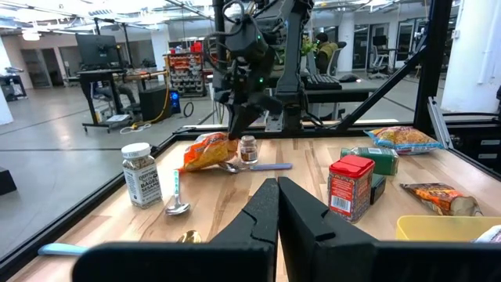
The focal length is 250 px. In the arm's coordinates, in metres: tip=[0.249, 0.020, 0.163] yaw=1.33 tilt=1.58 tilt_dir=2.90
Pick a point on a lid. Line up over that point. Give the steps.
Lid: pixel (136, 150)
Spot straight below the gripper: below the image
Error right in the image ≈ -0.213 m
Error up in the image ≈ 0.297 m
Image right, in the arm's axes = (cos(yaw), sin(yaw)) = (cos(1.33), sin(1.33)) = (0.238, 0.971)
Image up, in the arm's axes = (-sin(yaw), cos(yaw)) = (-0.971, 0.238)
Move = error right × image right + error up × image up = -0.213 × (0.238, 0.971) + 0.297 × (-0.971, 0.238) = (-0.339, -0.136) m
Target = tip + move = (0.249, 0.020) + (-0.339, -0.136) = (-0.090, -0.116) m
Length of the move = √((-0.339)² + (-0.136)²) = 0.365 m
Lined up already (within 0.02 m)? 0.365 ≥ 0.02, so no
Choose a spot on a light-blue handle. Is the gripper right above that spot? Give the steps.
Light-blue handle: pixel (58, 249)
Spot straight below the gripper: below the image
Error right in the image ≈ -0.292 m
Error up in the image ≈ 0.178 m
Image right, in the arm's axes = (cos(yaw), sin(yaw)) = (cos(1.33), sin(1.33)) = (0.238, 0.971)
Image up, in the arm's axes = (-sin(yaw), cos(yaw)) = (-0.971, 0.238)
Move = error right × image right + error up × image up = -0.292 × (0.238, 0.971) + 0.178 × (-0.971, 0.238) = (-0.242, -0.241) m
Target = tip + move = (0.249, 0.020) + (-0.242, -0.241) = (0.007, -0.221) m
Length of the move = √((-0.242)² + (-0.241)²) = 0.342 m
Lined up (within 0.02 m)? 0.342 ≥ 0.02, so no
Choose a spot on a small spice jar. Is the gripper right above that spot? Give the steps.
Small spice jar: pixel (139, 165)
Spot straight below the gripper: below the image
Error right in the image ≈ -0.212 m
Error up in the image ≈ 0.292 m
Image right, in the arm's axes = (cos(yaw), sin(yaw)) = (cos(1.33), sin(1.33)) = (0.238, 0.971)
Image up, in the arm's axes = (-sin(yaw), cos(yaw)) = (-0.971, 0.238)
Move = error right × image right + error up × image up = -0.212 × (0.238, 0.971) + 0.292 × (-0.971, 0.238) = (-0.334, -0.136) m
Target = tip + move = (0.249, 0.020) + (-0.334, -0.136) = (-0.085, -0.116) m
Length of the move = √((-0.334)² + (-0.136)²) = 0.361 m
Lined up (within 0.02 m)? 0.361 ≥ 0.02, so no
